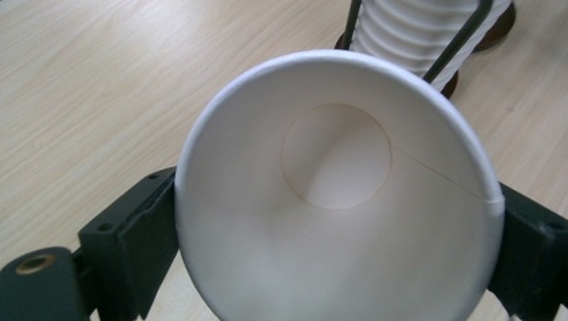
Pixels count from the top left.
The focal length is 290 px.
Prompt: I'm wondering how far the spot at pixel 166,66 is from the spot at pixel 157,178. (in centimetres) Answer in JSON.
Response: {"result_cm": 21.0}

Prompt: Is the spot at pixel 458,86 less than 44 centimetres away from where the picture was taken? Answer in JSON.
Response: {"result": true}

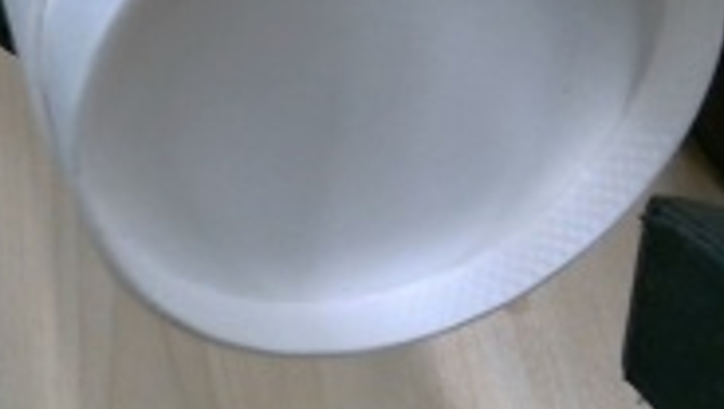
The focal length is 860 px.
Prompt: I'm wondering how far the spot at pixel 470,336 is from the spot at pixel 116,60. (in centimetres) Answer in JSON.
Response: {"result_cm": 12.9}

Prompt: Is the spot at pixel 470,336 less than 12 centimetres away from where the picture was taken? Answer in JSON.
Response: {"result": false}

